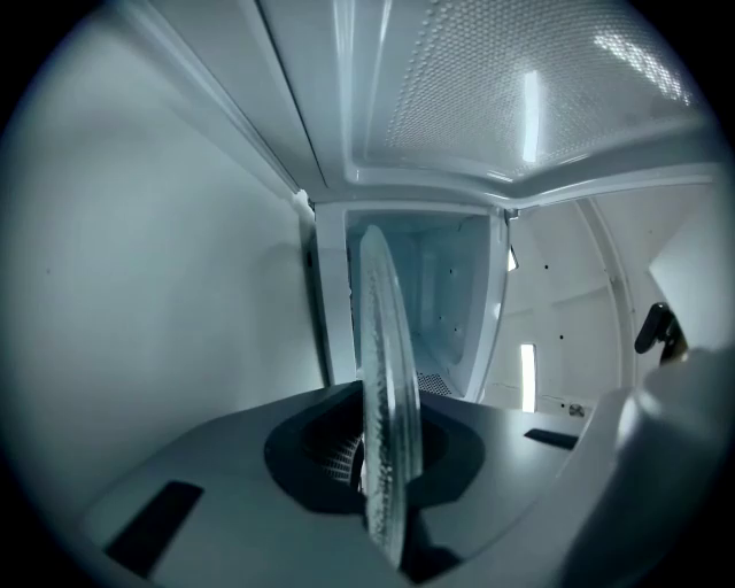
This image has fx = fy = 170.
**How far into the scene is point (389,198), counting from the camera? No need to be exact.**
~6 in

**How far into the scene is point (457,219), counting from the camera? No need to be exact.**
~8 in

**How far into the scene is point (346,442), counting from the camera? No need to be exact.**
~3 in

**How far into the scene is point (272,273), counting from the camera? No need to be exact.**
~5 in

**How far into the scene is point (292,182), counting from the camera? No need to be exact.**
~4 in

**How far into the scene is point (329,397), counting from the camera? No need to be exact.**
~3 in

